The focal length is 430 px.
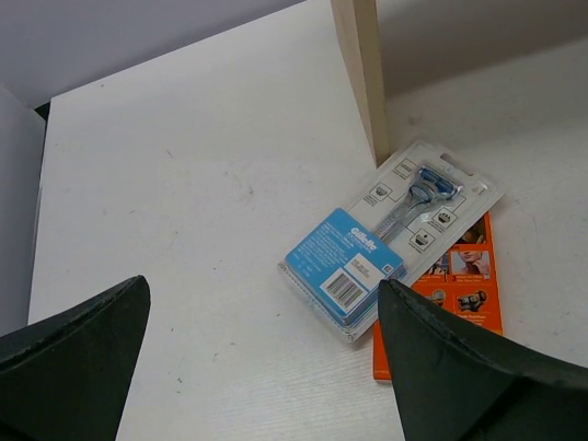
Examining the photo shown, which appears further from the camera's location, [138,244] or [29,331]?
[138,244]

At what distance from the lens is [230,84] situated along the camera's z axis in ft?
1.86

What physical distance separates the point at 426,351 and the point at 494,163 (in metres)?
0.37

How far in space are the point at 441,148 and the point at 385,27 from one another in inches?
8.42

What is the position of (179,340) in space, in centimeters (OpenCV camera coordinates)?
(-11.4, 12.0, 42.0)

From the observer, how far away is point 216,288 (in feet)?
1.43

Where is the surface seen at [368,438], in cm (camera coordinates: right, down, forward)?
(6.0, 17.5, 34.1)

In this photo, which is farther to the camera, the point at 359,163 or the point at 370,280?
the point at 359,163

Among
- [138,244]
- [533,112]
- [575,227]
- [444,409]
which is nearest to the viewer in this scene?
[444,409]

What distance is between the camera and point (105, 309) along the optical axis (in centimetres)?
11.0

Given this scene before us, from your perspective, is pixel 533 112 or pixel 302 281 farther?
pixel 533 112

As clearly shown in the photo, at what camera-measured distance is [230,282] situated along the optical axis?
43.6 cm

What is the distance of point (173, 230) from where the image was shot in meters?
0.48

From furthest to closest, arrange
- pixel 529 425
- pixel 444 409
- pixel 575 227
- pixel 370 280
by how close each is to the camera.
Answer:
pixel 575 227 > pixel 370 280 > pixel 444 409 > pixel 529 425

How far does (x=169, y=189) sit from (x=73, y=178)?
15.4cm

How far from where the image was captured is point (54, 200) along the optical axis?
0.56 meters

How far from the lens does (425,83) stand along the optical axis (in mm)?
490

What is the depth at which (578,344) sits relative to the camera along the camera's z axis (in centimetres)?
33.6

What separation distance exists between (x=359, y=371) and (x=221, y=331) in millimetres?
137

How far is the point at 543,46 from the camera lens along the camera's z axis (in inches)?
18.61

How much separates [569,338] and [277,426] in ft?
0.81

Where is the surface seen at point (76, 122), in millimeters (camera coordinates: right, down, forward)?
(-317, -143, 616)

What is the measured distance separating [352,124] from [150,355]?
327mm
